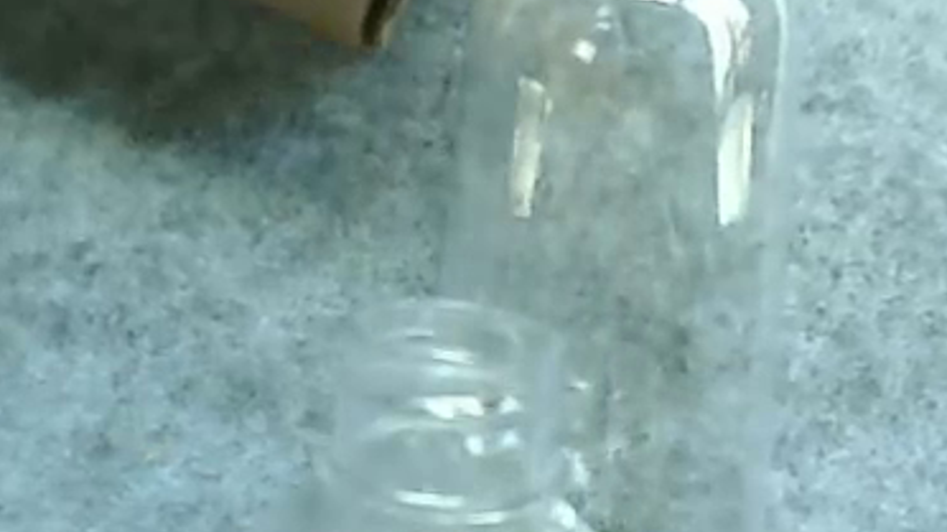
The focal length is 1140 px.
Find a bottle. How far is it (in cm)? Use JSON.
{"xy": [617, 215], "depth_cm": 15.9}
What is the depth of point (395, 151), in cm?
15.5
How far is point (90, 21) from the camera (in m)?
0.15
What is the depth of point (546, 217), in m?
0.16
